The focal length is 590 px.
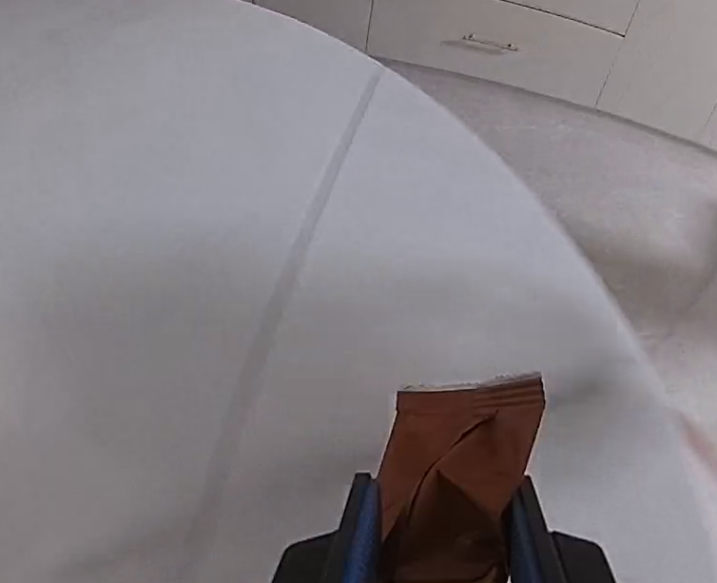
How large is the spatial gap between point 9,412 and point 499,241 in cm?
26.8

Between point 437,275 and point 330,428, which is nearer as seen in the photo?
point 330,428

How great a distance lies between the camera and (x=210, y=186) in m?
0.332

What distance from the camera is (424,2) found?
167.8 cm

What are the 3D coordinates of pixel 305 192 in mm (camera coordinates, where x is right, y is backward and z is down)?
(-31, -333, -57)

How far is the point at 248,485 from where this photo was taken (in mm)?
222

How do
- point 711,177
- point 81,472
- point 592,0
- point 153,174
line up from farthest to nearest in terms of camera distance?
point 711,177
point 592,0
point 153,174
point 81,472

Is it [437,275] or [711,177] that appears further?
[711,177]

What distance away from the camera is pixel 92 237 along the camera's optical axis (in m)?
0.302

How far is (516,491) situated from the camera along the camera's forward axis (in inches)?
4.38

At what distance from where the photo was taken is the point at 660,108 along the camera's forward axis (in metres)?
1.730

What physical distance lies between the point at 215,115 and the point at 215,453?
0.789 feet

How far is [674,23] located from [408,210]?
1686 mm

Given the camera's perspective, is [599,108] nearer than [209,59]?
No

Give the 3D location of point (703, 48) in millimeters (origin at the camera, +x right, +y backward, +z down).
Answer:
(1051, -1518, -815)

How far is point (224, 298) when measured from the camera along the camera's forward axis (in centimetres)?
28.1

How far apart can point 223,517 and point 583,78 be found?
1.883m

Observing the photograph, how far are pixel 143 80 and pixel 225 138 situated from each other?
0.112 metres

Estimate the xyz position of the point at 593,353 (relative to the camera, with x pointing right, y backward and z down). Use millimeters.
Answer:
(117, -276, 30)

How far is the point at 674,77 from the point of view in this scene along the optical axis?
5.345ft

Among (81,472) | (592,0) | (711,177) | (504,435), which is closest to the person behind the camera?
(504,435)

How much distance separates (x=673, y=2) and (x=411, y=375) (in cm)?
176.1

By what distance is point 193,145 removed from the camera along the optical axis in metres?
0.357
